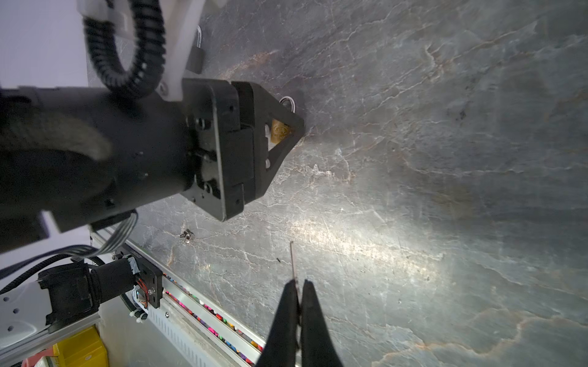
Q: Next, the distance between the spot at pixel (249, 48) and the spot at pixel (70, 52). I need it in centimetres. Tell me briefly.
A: Just about 59.4 cm.
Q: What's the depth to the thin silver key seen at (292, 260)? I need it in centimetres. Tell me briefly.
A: Looks like 21.1 cm.
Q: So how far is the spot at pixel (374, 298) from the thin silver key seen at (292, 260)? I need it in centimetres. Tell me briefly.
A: Roughly 8.1 cm in a straight line.
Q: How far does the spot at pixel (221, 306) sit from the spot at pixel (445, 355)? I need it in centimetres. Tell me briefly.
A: About 25.6 cm, straight-line.
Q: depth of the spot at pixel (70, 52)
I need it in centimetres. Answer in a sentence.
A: I'd say 49.8 cm.
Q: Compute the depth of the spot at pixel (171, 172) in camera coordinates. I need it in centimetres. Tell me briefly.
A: Maybe 10.5 cm.
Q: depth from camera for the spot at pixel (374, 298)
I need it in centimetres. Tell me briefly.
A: Maybe 16.9 cm.
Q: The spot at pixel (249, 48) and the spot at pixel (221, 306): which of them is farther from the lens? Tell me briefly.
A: The spot at pixel (221, 306), I'd say.
